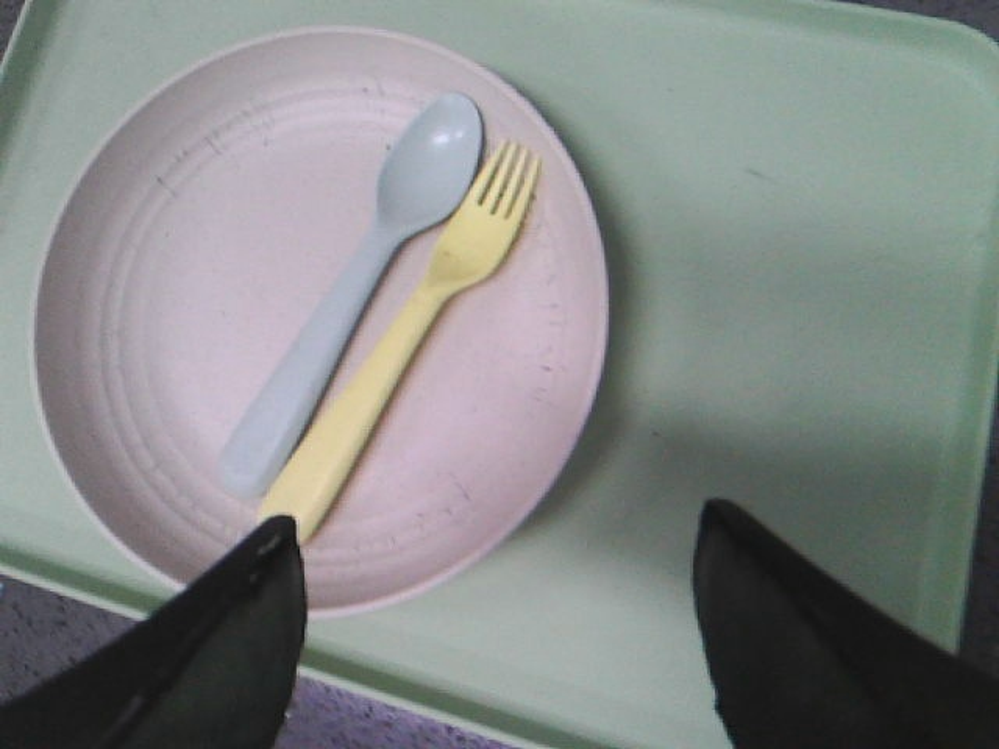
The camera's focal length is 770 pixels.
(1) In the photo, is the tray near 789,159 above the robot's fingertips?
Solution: Yes
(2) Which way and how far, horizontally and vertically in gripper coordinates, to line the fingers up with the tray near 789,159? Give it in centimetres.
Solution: 10.0 cm right; 4.0 cm up
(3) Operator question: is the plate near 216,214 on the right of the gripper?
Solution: No
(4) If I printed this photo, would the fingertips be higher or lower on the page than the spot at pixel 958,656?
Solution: Higher
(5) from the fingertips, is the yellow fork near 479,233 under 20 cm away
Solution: Yes
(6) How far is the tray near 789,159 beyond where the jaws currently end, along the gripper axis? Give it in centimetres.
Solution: 18.5 cm
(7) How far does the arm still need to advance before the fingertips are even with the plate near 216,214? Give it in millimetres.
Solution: 194 mm
